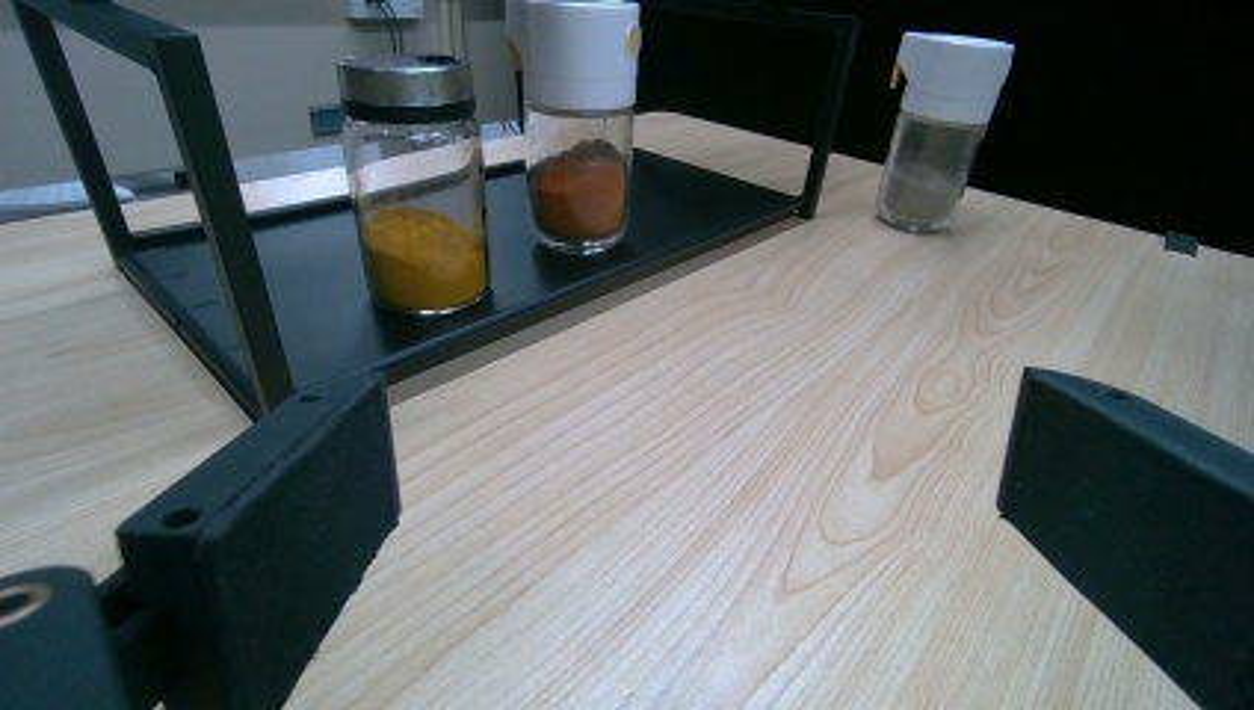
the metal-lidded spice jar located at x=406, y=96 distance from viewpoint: 26.8 cm
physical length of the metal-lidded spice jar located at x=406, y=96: 11.7 cm
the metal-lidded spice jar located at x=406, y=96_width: 6.1 cm
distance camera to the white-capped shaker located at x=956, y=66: 43.3 cm
